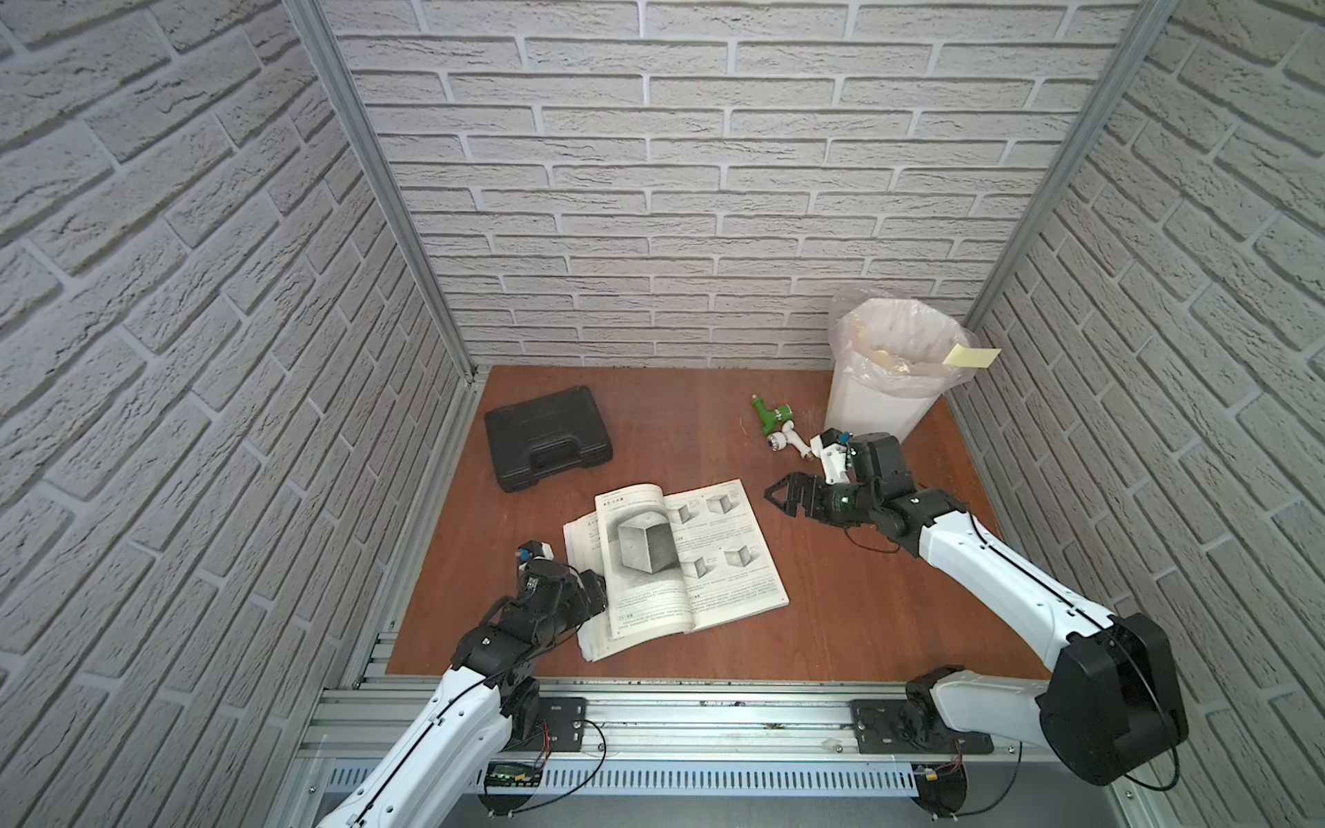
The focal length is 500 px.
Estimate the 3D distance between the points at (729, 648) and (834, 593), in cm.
21.4
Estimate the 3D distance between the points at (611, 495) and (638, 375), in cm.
38.1
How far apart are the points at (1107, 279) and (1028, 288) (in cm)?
18.8
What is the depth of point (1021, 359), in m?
0.99
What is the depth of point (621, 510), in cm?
91.3
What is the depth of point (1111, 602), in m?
0.78
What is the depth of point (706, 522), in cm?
96.4
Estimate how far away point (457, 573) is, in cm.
91.0
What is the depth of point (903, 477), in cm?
65.7
